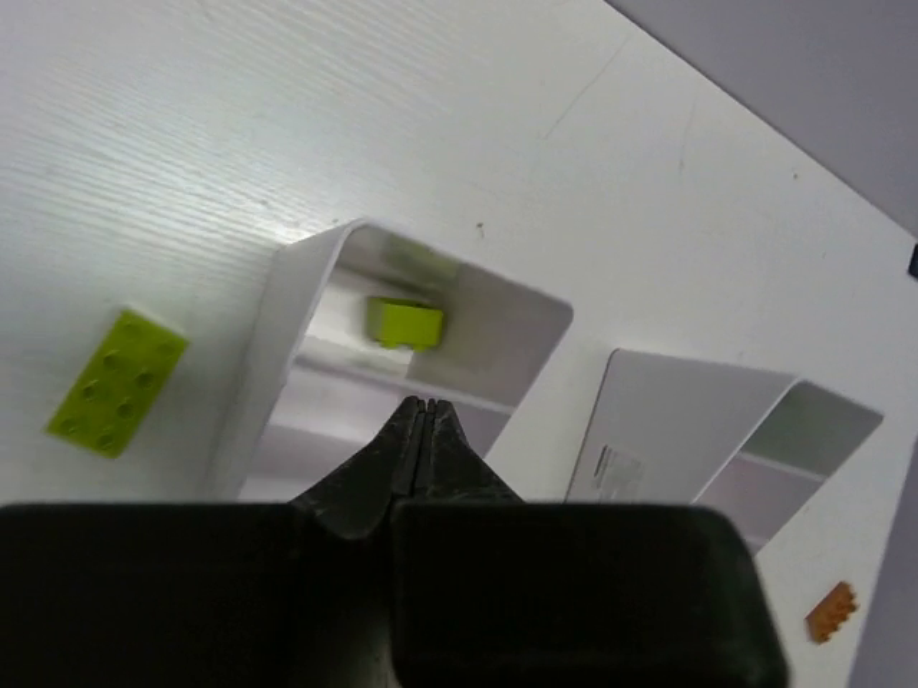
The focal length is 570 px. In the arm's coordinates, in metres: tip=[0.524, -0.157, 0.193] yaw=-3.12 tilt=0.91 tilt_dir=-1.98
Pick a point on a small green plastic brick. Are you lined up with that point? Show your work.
Small green plastic brick: at (103, 409)
Where the gripper would land, going straight down: (295, 359)
Offset right in the image ≈ -0.085 m
Offset up in the image ≈ -0.019 m
Image right, in the arm's axes = (cos(yaw), sin(yaw)) = (cos(-3.12), sin(-3.12)) = (-1.000, -0.022)
Image up, in the arm's axes = (-sin(yaw), cos(yaw)) = (0.022, -1.000)
Move = offset right × image right + offset up × image up = -0.085 × (-1.000, -0.022) + (-0.019) × (0.022, -1.000) = (0.085, 0.021) m
Target = tip + move = (0.524, -0.157) + (0.085, 0.021) = (0.609, -0.136) m
Distance to move = √(0.085² + 0.021²) = 0.088 m
Lined up (within 0.02 m)? 0.088 ≥ 0.02, so no
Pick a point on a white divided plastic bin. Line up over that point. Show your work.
White divided plastic bin: at (737, 440)
Where the gripper would land, going straight down: (295, 359)
Offset right in the image ≈ 0.207 m
Offset up in the image ≈ -0.043 m
Image right, in the arm's axes = (cos(yaw), sin(yaw)) = (cos(-3.12), sin(-3.12)) = (-1.000, -0.022)
Image up, in the arm's axes = (-sin(yaw), cos(yaw)) = (0.022, -1.000)
Move = offset right × image right + offset up × image up = 0.207 × (-1.000, -0.022) + (-0.043) × (0.022, -1.000) = (-0.208, 0.038) m
Target = tip + move = (0.524, -0.157) + (-0.208, 0.038) = (0.316, -0.119) m
Distance to move = √((-0.208)² + 0.038²) = 0.211 m
Already lined up (within 0.02 m)? 0.211 ≥ 0.02, so no
